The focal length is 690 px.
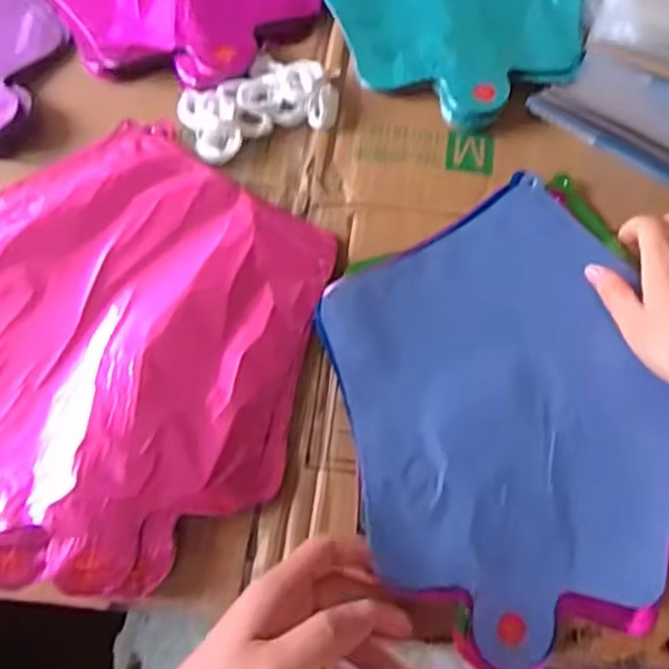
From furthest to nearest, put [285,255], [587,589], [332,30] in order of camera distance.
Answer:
[332,30]
[285,255]
[587,589]

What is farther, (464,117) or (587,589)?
(464,117)

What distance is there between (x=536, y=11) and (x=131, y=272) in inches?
13.55

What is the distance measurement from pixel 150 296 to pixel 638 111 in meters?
0.35

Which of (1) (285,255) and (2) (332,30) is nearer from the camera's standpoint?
(1) (285,255)

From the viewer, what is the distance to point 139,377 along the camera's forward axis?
0.43 m

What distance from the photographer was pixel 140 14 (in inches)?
19.56

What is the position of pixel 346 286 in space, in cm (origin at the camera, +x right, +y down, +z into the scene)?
(0.9, -3.3, 43.8)

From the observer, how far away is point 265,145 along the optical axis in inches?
18.56

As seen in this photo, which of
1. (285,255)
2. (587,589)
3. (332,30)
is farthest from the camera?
(332,30)

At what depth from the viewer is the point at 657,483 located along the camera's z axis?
0.41 metres

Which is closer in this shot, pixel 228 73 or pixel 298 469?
pixel 298 469

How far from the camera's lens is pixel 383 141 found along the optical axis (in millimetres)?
470

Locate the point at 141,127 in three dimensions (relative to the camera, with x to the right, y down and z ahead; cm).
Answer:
(-13.3, -14.7, 48.1)

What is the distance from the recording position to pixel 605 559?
1.323 ft

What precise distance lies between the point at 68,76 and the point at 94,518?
30.0 centimetres

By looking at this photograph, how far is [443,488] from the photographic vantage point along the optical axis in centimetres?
40.7

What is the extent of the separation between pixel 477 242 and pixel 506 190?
4.2 cm

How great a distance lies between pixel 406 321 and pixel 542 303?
8.8 centimetres

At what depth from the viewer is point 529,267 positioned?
436mm

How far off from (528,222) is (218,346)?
21.2 centimetres

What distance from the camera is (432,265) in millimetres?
443

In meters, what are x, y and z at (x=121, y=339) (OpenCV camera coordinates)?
(-0.124, -0.002, 0.440)
